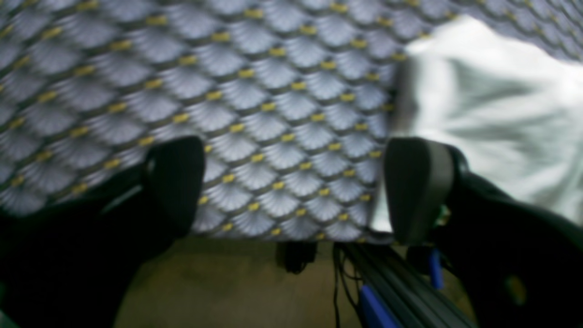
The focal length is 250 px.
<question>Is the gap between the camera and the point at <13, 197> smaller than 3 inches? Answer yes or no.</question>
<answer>no</answer>
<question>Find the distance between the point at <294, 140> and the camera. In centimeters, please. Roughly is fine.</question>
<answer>approx. 19 centimeters</answer>
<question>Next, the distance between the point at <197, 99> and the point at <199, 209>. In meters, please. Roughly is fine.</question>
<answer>approx. 0.08 meters</answer>
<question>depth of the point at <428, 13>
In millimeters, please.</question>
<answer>approx. 193 millimeters</answer>
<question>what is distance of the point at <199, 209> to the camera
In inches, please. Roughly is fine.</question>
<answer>approx. 7 inches</answer>
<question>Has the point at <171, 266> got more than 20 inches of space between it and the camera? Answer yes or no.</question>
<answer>yes</answer>
